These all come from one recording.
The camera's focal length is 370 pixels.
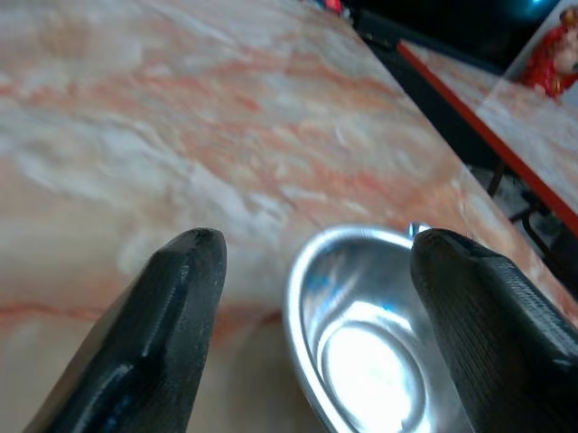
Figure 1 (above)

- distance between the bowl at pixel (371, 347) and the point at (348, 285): 3.5 centimetres
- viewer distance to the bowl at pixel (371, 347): 19.5 centimetres
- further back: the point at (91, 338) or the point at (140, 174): the point at (140, 174)
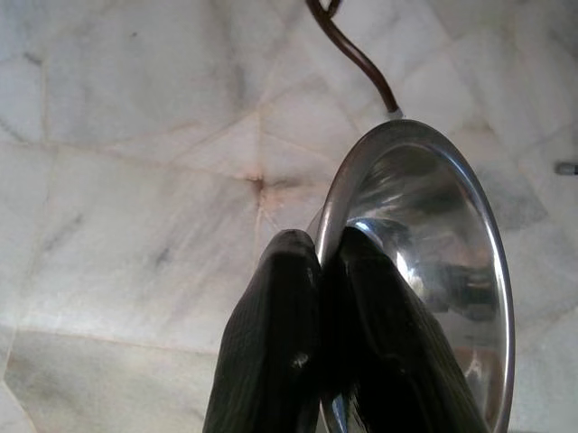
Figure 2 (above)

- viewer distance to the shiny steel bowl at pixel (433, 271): 16.8 centimetres
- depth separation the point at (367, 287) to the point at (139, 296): 58.1 centimetres
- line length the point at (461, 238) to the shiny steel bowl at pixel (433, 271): 1.9 centimetres
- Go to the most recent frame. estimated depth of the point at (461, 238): 16.4 centimetres
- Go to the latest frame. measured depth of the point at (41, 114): 66.6 centimetres
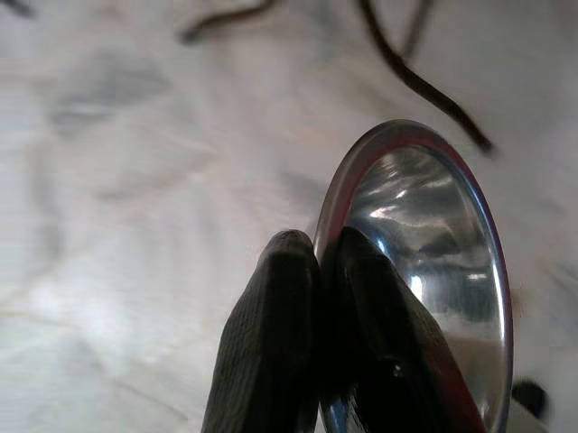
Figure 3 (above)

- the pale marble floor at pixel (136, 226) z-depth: 75.0 centimetres
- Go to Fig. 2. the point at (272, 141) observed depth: 71.4 centimetres
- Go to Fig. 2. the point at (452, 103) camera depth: 79.6 centimetres
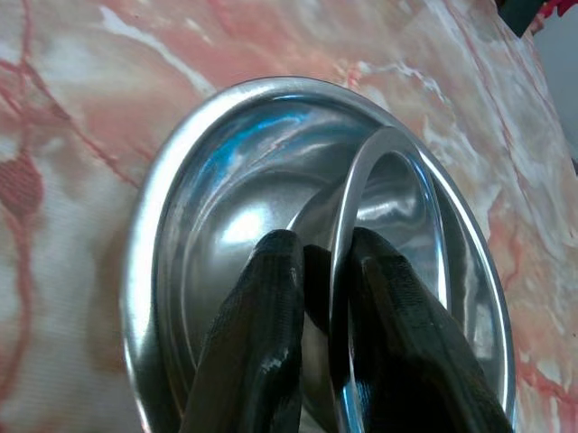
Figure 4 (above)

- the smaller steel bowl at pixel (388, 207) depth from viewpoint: 16.3 centimetres
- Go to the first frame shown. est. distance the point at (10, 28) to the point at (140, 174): 18.5 centimetres
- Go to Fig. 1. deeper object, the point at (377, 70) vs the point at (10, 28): the point at (377, 70)
